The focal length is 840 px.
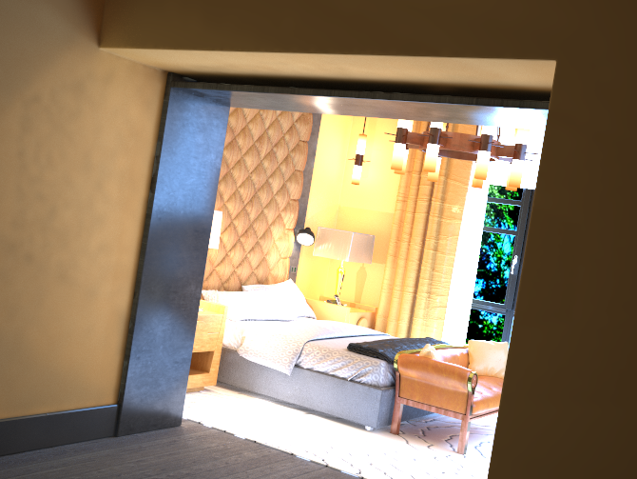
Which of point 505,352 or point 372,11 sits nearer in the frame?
point 372,11

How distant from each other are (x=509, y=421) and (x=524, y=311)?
0.42 metres

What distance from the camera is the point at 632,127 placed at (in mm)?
3071

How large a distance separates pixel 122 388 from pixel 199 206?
122 cm

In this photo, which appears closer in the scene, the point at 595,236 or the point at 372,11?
the point at 595,236

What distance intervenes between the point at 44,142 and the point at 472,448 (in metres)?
3.75

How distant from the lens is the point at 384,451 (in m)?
5.66

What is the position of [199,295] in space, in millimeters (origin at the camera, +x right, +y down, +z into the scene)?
(-779, 366, 5484)

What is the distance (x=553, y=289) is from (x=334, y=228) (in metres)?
6.13

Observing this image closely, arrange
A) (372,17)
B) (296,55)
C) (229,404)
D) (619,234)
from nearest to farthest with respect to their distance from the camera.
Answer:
(619,234)
(372,17)
(296,55)
(229,404)

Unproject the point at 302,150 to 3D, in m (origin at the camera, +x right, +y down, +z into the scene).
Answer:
(-0.16, -0.87, 8.33)

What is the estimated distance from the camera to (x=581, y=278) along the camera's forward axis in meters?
3.13

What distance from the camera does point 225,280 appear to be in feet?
25.0

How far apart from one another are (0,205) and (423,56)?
218cm

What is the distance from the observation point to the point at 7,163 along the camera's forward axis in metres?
4.14

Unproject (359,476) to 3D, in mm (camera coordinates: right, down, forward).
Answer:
(245, 1407, 4999)

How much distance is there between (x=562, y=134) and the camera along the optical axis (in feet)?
10.5

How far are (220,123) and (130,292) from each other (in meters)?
1.24

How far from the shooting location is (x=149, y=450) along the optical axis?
4.86 meters

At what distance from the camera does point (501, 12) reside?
11.0ft

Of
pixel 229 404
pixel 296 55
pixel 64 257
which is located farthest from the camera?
pixel 229 404

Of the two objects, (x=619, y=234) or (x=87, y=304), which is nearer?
(x=619, y=234)

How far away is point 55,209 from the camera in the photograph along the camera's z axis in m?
4.43
